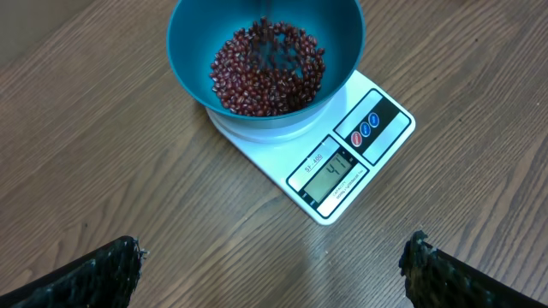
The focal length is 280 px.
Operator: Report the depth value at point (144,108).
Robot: roughly 33.2 cm
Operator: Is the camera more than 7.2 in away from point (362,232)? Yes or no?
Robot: yes
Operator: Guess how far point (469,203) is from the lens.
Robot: roughly 28.0 cm
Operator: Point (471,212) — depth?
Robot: roughly 27.7 cm
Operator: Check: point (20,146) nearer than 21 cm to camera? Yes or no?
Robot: no
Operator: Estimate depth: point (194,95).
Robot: roughly 21.3 cm
